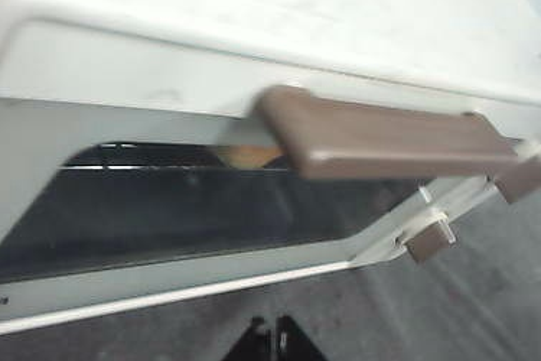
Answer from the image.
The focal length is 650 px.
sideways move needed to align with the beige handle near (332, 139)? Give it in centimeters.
1.5cm to the right.
